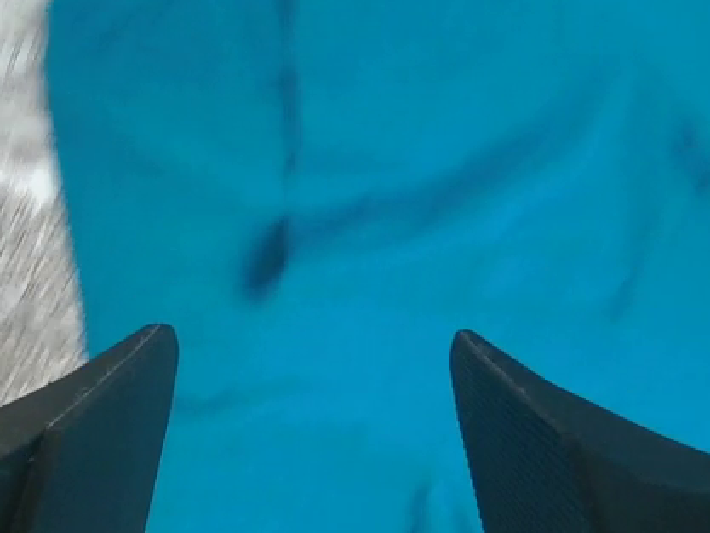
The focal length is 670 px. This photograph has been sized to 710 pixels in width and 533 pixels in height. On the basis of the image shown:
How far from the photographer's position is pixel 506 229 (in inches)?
10.32

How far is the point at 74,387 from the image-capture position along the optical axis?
102mm

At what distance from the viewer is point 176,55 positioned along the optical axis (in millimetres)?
212

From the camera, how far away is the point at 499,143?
0.250 metres

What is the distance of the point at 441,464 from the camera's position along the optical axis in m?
0.296

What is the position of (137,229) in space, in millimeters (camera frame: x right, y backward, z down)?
(-75, -225, -13)

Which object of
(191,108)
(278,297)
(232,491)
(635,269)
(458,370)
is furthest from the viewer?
(635,269)

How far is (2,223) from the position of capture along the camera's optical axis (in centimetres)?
21.8

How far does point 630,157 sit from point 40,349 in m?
0.241

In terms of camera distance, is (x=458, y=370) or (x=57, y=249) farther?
(x=57, y=249)

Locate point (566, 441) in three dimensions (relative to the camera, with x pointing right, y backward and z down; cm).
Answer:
(2.6, -8.6, 2.2)

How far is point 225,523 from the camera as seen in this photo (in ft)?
0.914

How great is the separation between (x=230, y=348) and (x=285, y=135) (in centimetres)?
8.1

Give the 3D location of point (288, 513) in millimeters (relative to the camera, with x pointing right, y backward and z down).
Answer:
(-29, -285, 106)

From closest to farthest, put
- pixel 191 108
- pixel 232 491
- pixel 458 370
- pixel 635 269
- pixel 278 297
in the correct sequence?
pixel 458 370
pixel 191 108
pixel 278 297
pixel 232 491
pixel 635 269

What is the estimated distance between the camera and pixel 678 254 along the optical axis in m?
0.300

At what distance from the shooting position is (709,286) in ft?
1.020

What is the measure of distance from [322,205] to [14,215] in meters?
0.106

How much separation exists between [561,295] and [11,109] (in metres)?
0.216

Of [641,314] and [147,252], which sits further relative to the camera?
[641,314]

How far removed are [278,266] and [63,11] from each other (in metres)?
0.110

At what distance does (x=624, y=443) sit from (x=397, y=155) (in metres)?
0.169
